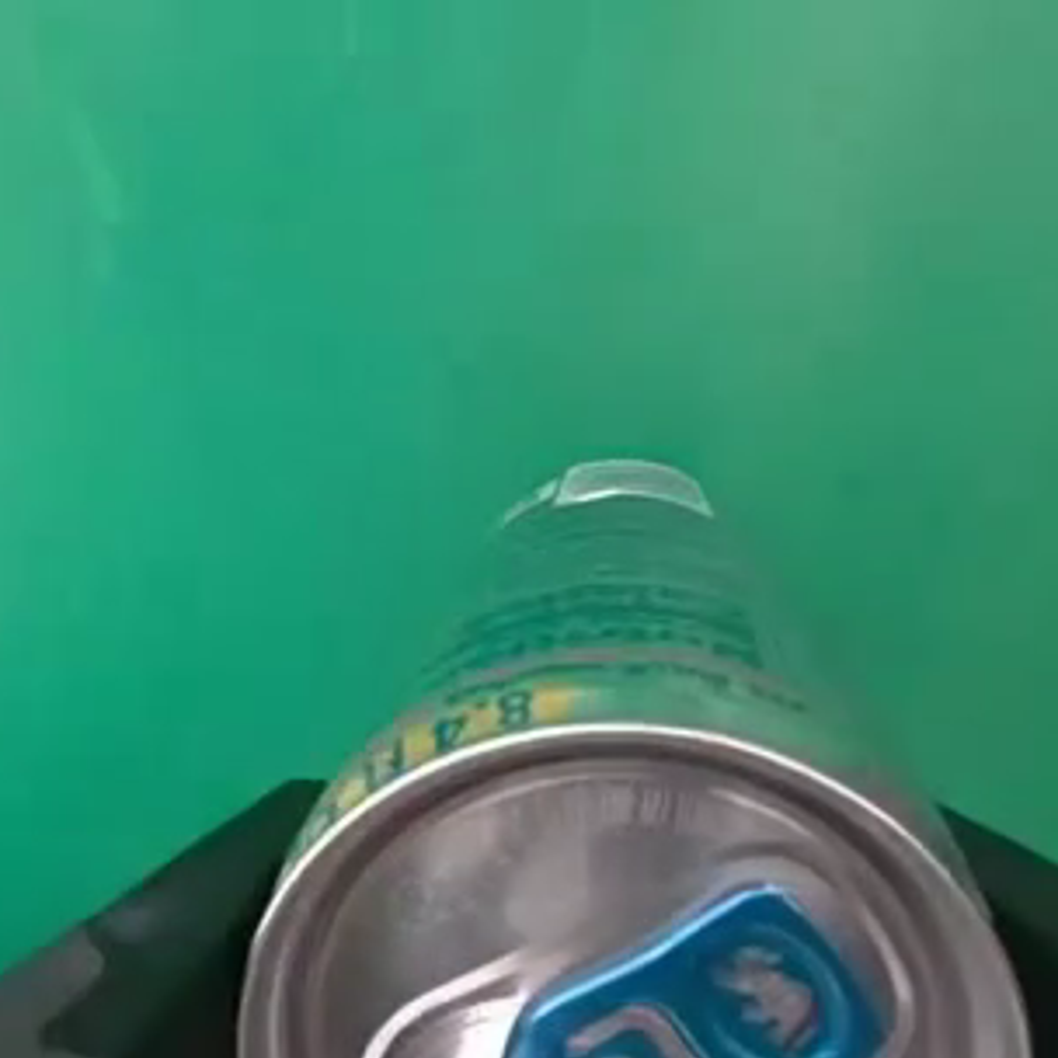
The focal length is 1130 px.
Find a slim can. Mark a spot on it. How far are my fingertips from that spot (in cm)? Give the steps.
Where the fingertips would meet: pixel (591, 834), depth ~ 11.0 cm
Slim can: pixel (635, 1014), depth ~ 6.3 cm
Ahead = object depth - fingertip depth = 6.3 - 11.0 = -4.7 cm
Right of the fingertips ~ -0.2 cm
Down from the fingertips ~ 0.2 cm
Total distance = sqrt(ahead**2 + right**2 + down**2) = sqrt((-4.7)**2 + (-0.2)**2 + 0.2**2) = 4.7 cm
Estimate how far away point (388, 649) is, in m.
0.24
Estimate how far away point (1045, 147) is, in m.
0.20
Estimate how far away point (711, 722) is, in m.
0.07
